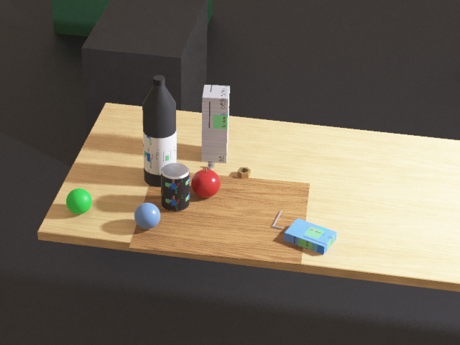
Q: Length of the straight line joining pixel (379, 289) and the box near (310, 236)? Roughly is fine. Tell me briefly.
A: Straight-line distance, pixel (379, 289) to the box near (310, 236): 1.4 m.
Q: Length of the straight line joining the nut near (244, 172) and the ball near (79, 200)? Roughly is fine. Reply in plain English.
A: Straight-line distance, the nut near (244, 172) to the ball near (79, 200): 0.5 m.
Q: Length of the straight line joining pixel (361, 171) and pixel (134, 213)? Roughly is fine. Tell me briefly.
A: Straight-line distance, pixel (361, 171) to pixel (134, 213): 0.7 m.
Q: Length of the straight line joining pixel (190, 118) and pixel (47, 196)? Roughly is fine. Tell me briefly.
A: Straight-line distance, pixel (190, 118) to pixel (47, 196): 1.4 m.
